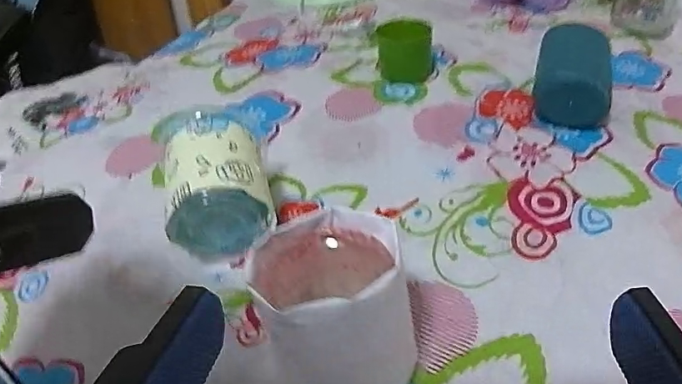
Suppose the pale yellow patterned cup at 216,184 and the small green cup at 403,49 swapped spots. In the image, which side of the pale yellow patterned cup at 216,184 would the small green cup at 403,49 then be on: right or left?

Left

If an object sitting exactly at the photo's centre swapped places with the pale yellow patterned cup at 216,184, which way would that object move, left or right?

Left

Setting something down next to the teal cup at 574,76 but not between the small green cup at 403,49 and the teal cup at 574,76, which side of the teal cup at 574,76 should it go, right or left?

Right

